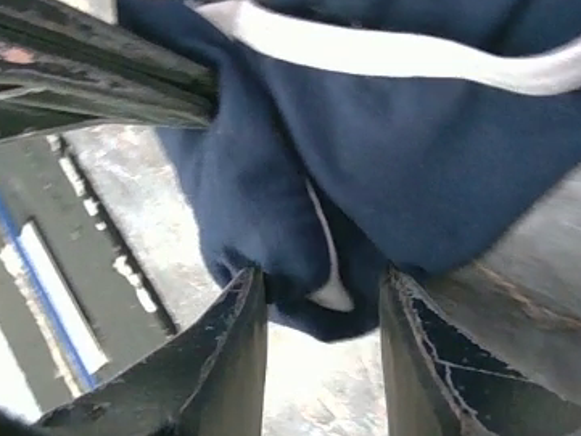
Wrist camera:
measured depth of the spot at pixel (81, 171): 9.8 inches
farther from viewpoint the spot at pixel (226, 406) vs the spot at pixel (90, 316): the spot at pixel (90, 316)
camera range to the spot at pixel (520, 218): 5.0 inches
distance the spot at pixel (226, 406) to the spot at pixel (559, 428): 1.5 inches
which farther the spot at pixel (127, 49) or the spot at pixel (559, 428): the spot at pixel (127, 49)
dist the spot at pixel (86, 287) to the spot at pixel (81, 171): 1.8 inches
